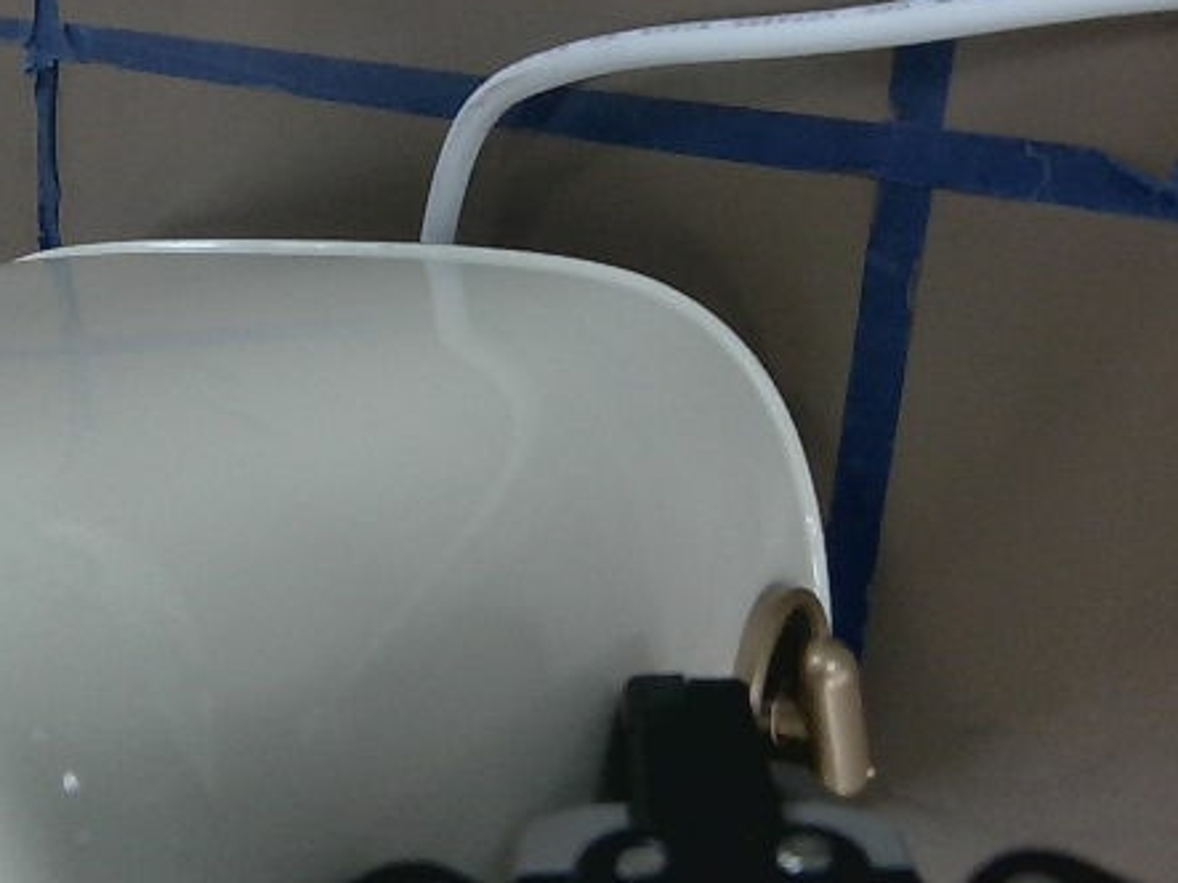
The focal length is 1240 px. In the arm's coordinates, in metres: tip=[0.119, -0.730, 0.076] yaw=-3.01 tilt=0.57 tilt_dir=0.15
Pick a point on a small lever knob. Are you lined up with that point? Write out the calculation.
Small lever knob: at (815, 698)
Where the gripper would land: (816, 649)
Gap right in the picture: about 0.002 m
Gap up in the picture: about -0.006 m
Picture right, in the arm's axes = (cos(yaw), sin(yaw)) = (cos(-3.01), sin(-3.01)) = (-0.991, -0.131)
Picture up, in the arm's axes = (-sin(yaw), cos(yaw)) = (0.131, -0.991)
Move = gap right * picture right + gap up * picture up = 0.002 * (-0.991, -0.131) + (-0.006) * (0.131, -0.991) = (-0.003, 0.006) m
Goal = tip + move = (0.119, -0.730) + (-0.003, 0.006) = (0.116, -0.724) m
Distance to move = sqrt((-0.003)^2 + 0.006^2) = 0.007 m
Lined up (within 0.02 m)? 0.007 < 0.02, so yes
